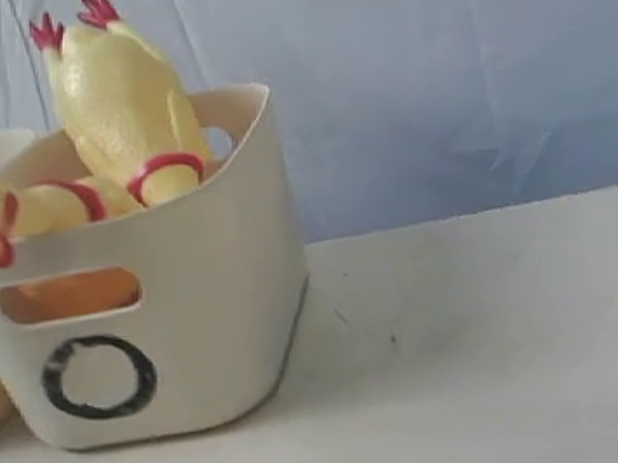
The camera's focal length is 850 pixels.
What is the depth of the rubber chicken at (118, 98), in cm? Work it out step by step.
True size ≈ 8.4 cm
Edge pixels: (63, 126), (175, 70)
Apparent size = √((175 - 63)² + (126 - 70)²) = 125 px
Depth = focal length · true size / apparent size = 850 · 8.4 / 125 = 57.1 cm
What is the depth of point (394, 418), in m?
0.474
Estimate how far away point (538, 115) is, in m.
0.766
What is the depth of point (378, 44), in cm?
74.4
